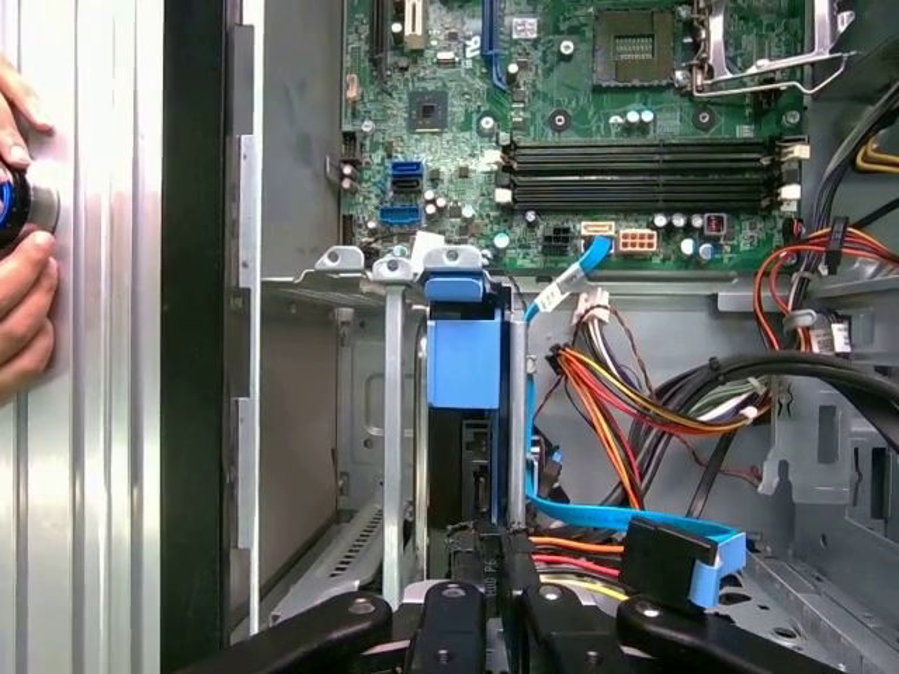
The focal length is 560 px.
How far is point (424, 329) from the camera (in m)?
0.182
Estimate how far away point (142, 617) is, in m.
0.352
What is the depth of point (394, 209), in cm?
31.1
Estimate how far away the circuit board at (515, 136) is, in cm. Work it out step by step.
Physical span ≈ 24.4 cm
Opposite edges: (344, 136), (798, 136)
Apparent span = 798 − 344 = 454 px
Depth = focal length × physical span ÷ apparent span = 560 × 24.4 ÷ 454 = 30.1 cm
